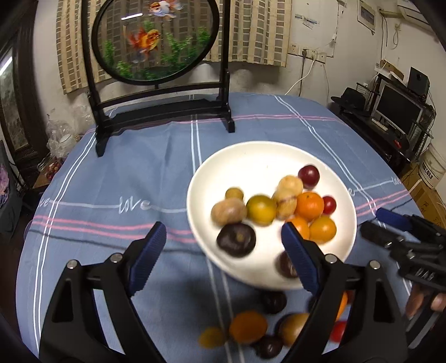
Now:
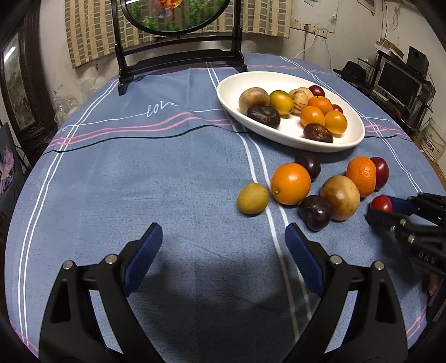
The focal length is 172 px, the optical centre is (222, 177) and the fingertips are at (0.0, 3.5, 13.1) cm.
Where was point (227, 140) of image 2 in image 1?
[194, 272]
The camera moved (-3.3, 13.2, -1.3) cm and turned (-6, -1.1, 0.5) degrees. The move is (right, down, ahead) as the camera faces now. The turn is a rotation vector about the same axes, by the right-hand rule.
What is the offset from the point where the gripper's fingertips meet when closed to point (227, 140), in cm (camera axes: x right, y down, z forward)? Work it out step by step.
In image 1: (194, 272)
Lens distortion: too large to triangulate
Estimated depth ≈ 19.7 cm
Right of the camera = (x - centre x) × depth / focal length = (227 - 222) × 19.7 / 172 = 0.6 cm
Down from the camera = (y - centre y) × depth / focal length = (140 - 177) × 19.7 / 172 = -4.2 cm
From the fingertips = (right, down, depth) - fingertips = (0.6, -4.2, 19.7) - (0.0, 3.5, 13.1) = (0.6, -7.7, 6.6) cm
If I closed now, would that point be between the fingertips? no
